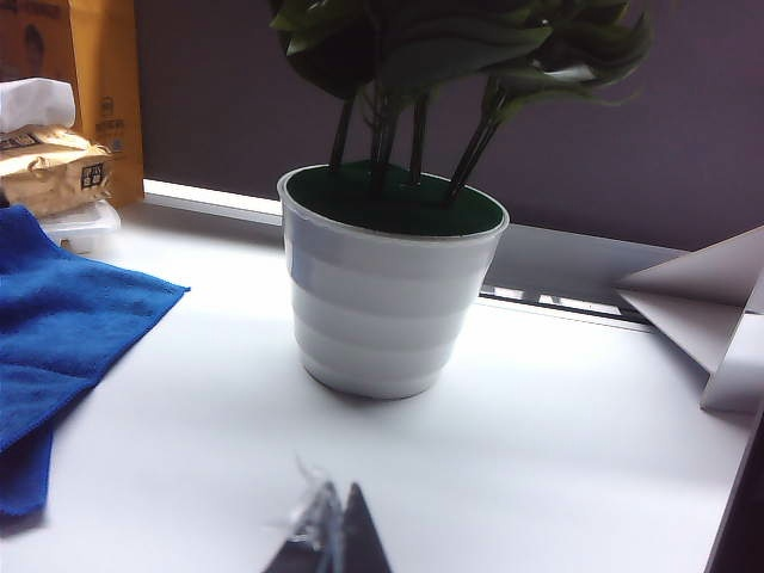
Query: How far to the left or right of where the gripper is pointing is the potted plant located at 389,285? Reply in plain English.
Result: It's 0.6 cm right.
Query: Ignoring left-right and up-down, how far ahead of the fingers along the approach axis is the potted plant located at 389,285? Reply in plain English.
Result: The potted plant located at 389,285 is 22.6 cm ahead.
